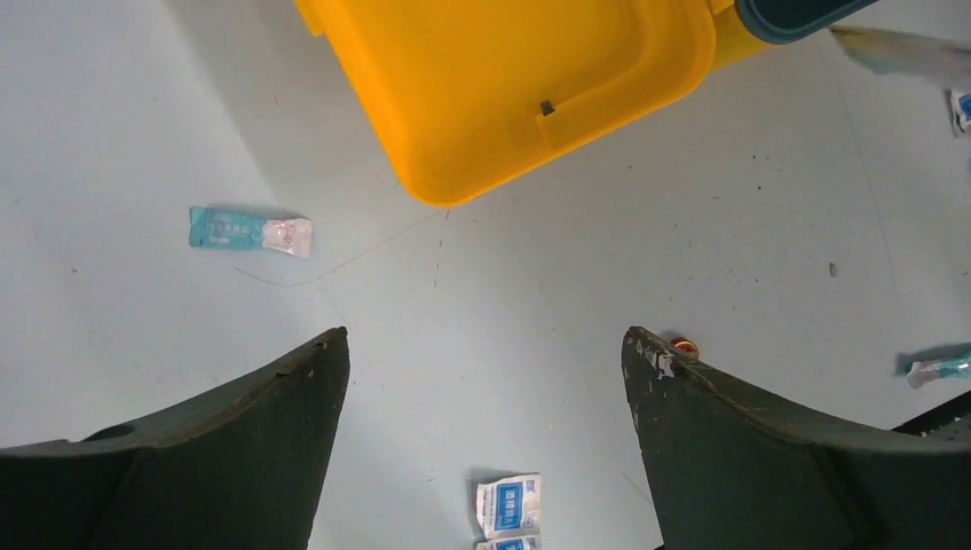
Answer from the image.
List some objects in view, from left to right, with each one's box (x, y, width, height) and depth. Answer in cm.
1. blue and white packet: [189, 207, 124, 51], 30.4 cm
2. yellow plastic bin: [297, 0, 502, 206], 24.9 cm
3. blue and white packet: [476, 474, 66, 67], 36.0 cm

